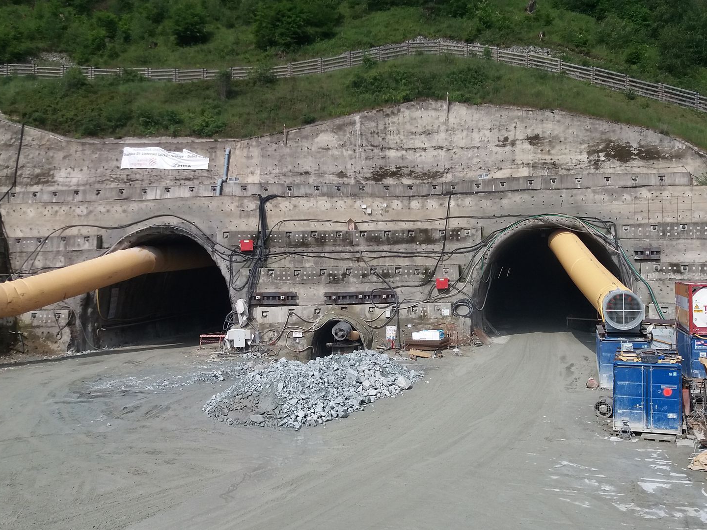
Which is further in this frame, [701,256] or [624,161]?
[624,161]

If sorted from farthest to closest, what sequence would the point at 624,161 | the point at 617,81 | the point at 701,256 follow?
the point at 617,81, the point at 624,161, the point at 701,256

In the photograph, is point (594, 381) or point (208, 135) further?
point (208, 135)

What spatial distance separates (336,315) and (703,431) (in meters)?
13.9

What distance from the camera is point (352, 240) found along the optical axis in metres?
24.3

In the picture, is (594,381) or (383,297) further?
(383,297)

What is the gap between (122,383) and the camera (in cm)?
1954

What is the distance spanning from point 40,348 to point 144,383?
29.0 feet

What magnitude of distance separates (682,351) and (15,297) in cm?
2253

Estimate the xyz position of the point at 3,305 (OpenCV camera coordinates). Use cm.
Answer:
(-1240, 144, 2167)

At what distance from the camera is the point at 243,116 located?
3496 centimetres

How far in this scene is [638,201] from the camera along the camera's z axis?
2192cm

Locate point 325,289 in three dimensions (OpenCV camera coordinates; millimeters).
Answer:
(-1118, 1016, 24065)

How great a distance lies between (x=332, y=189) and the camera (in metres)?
26.0

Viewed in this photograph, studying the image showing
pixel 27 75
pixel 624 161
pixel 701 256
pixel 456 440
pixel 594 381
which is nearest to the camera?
pixel 456 440

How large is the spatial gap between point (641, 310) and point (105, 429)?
14.7 meters

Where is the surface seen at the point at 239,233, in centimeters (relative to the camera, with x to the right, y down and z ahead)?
(-477, -131, 2494)

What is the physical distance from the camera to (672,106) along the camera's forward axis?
1180 inches

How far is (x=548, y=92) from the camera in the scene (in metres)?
30.4

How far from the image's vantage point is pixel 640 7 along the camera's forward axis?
43731 millimetres

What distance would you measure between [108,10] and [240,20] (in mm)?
12795

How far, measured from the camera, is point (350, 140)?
3143cm

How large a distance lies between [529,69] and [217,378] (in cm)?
2552
